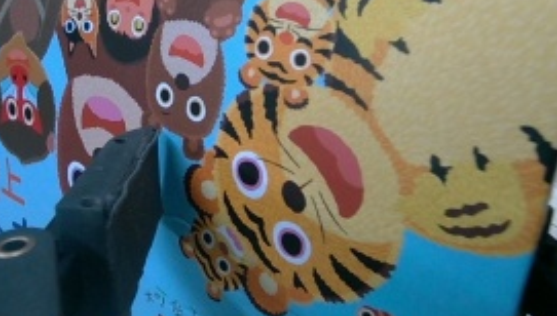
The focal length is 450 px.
[request] Tell me which of pixel [35, 1] and pixel [227, 52] is more distant from the lens. Answer in a sentence.
[reply] In terms of distance to the camera, between pixel [35, 1] and pixel [227, 52] the larger belongs to pixel [35, 1].
[request] Where along the depth axis is pixel [247, 292], counting from the camera? Give it in cm. Answer in a sentence.
[reply] The camera depth at pixel [247, 292] is 9.0cm.
[request] How far back from the lens is pixel [262, 54]? Give it in cm. Answer in a sentence.
[reply] Relative to the camera, pixel [262, 54] sits at a depth of 7.8cm.
[request] how far away is pixel [233, 107] from the camera in this shot
Give it in cm. Answer in a sentence.
[reply] From the lens, pixel [233, 107] is about 9.8cm away.
